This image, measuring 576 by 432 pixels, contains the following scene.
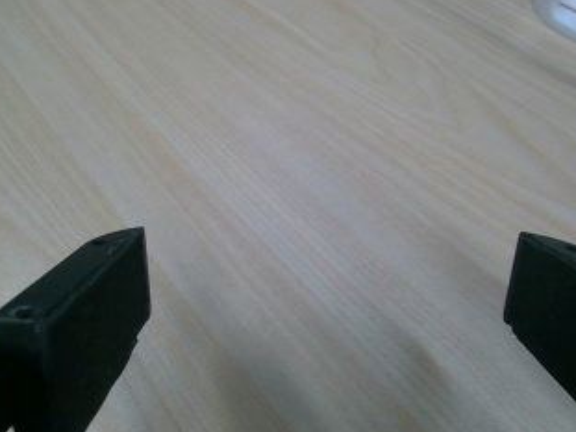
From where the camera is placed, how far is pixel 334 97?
6.98 inches

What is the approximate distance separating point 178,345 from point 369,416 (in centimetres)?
6.0

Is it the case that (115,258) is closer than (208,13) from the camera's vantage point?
Yes

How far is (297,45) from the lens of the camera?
0.195m

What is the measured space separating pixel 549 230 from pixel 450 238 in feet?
0.119

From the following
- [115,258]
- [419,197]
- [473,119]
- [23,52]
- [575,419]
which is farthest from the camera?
[23,52]

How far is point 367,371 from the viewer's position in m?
0.119

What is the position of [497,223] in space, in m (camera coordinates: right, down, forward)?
(0.076, 0.003, 0.145)

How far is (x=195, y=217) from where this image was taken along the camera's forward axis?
14.6 centimetres

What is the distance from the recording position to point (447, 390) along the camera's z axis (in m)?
0.117

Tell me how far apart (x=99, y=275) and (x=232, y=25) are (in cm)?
17.2

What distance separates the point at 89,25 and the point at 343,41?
0.129 metres

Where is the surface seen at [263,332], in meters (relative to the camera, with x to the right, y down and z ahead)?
(-0.007, 0.036, 0.125)

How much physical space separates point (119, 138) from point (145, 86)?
31 millimetres

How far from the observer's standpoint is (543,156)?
16.1 centimetres

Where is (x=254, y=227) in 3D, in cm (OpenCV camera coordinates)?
(-1.2, 0.4, 14.4)

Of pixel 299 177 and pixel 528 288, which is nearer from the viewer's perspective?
pixel 528 288

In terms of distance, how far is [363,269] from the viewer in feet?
0.446

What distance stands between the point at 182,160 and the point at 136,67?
62 millimetres

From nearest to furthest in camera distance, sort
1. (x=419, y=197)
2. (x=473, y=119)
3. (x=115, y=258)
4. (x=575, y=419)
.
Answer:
(x=115, y=258) < (x=575, y=419) < (x=419, y=197) < (x=473, y=119)

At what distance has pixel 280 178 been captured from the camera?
155 mm

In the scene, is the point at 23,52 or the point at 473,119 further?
the point at 23,52

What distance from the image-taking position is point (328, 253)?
13.9 centimetres
